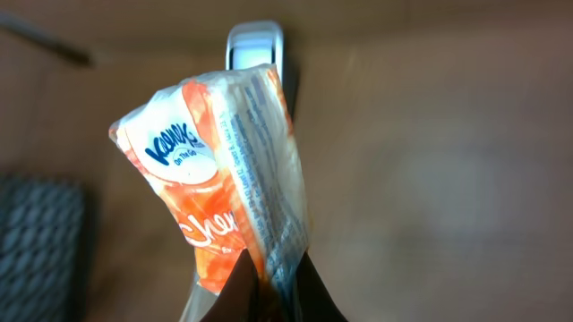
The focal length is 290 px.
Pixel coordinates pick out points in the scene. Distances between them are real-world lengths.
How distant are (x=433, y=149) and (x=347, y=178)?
0.355 ft

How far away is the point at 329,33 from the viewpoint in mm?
429

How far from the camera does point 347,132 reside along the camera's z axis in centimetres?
39.2

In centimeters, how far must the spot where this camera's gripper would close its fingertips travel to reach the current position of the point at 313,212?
30.3

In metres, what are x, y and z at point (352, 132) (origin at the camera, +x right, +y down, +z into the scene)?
(0.092, -0.036, 0.390)

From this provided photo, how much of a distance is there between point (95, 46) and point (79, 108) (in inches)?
5.93

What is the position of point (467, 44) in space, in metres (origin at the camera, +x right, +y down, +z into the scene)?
(0.223, -0.140, 0.348)

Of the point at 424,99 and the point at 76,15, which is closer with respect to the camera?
the point at 424,99

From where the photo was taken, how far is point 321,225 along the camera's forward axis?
386 millimetres

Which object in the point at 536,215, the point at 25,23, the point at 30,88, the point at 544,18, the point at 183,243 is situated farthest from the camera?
the point at 30,88

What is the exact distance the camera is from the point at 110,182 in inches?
22.78

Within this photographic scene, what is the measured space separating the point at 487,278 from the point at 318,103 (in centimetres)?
28.9

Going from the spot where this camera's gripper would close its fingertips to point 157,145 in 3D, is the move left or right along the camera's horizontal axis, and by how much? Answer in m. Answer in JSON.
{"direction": "left", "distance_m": 0.038}

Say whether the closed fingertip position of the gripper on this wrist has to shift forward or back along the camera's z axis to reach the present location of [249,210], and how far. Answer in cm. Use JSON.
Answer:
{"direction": "back", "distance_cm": 2.1}

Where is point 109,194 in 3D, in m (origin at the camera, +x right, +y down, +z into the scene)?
(-0.347, 0.069, 0.574)

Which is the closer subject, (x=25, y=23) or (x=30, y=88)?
(x=25, y=23)

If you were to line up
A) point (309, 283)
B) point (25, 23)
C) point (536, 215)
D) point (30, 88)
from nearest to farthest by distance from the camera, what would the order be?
1. point (309, 283)
2. point (536, 215)
3. point (25, 23)
4. point (30, 88)

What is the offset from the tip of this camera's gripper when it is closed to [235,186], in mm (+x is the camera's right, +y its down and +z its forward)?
(-12, -28, -22)

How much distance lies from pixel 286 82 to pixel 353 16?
13.9 cm

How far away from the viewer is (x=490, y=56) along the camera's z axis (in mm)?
336

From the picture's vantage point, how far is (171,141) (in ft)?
0.28

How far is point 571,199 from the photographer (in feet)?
0.94

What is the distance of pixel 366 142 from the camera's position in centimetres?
38.0

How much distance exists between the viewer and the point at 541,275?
286mm

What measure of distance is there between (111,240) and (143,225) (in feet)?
0.29

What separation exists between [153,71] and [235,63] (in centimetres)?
27.6

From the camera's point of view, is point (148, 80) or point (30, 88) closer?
point (148, 80)
